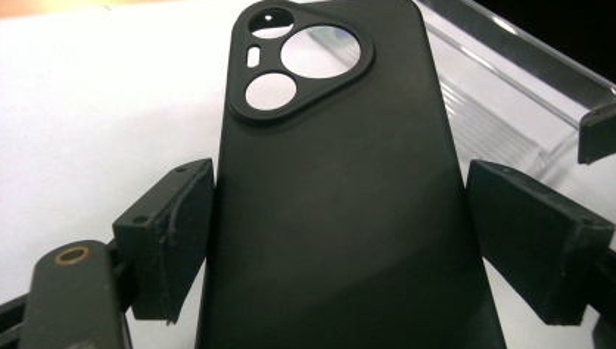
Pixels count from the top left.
The spot at pixel (464, 158) sits 27 cm from the camera.
As for the spot at pixel (419, 52) and the spot at pixel (389, 183), the farther away is the spot at pixel (419, 52).
The straight-line distance between the spot at pixel (352, 147) and the spot at pixel (431, 279) is 4 cm.
Along the camera's viewing axis, the spot at pixel (431, 279) is 7 cm out.
The depth of the spot at pixel (352, 147) exceeds that of the spot at pixel (546, 220) by 3 cm.
The spot at pixel (464, 158) and the spot at pixel (419, 52) sit about 19 cm from each other.
From the viewpoint of this photo, the spot at pixel (285, 215) is 8 cm away.
